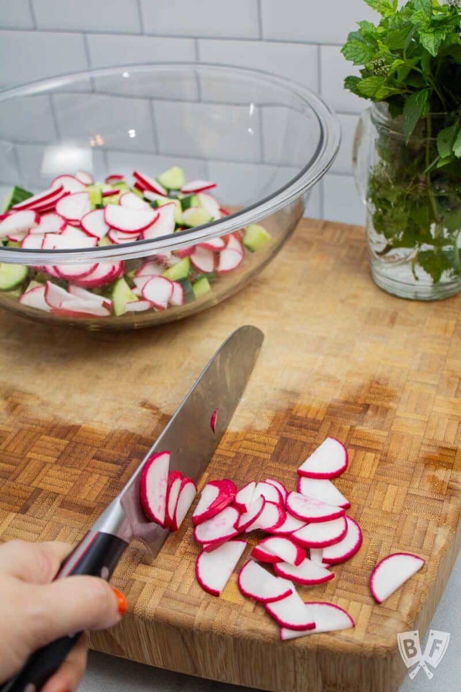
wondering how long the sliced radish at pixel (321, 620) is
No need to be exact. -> 4 cm
